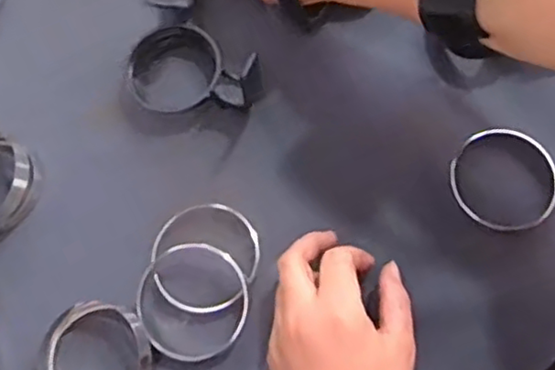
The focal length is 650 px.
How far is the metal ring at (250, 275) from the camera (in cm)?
44.3
